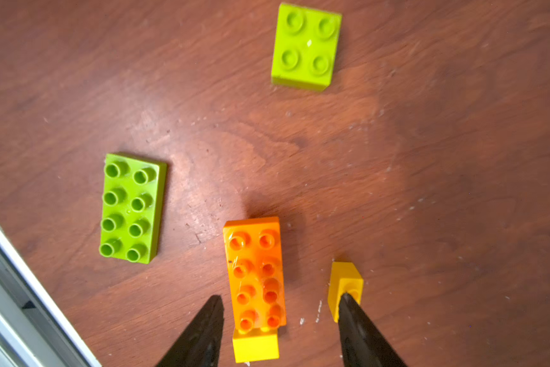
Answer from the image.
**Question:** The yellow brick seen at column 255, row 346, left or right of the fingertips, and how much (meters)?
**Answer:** left 0.019

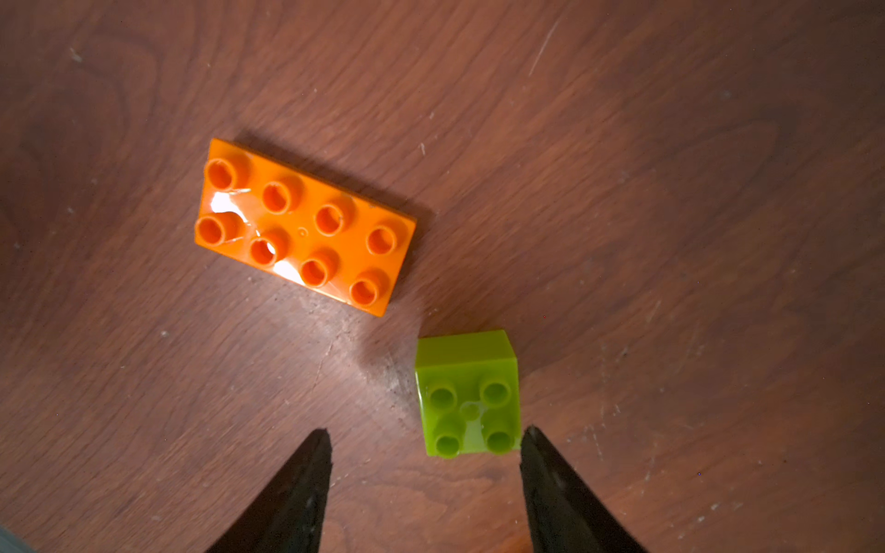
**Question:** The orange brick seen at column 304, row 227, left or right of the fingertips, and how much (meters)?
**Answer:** left 0.040

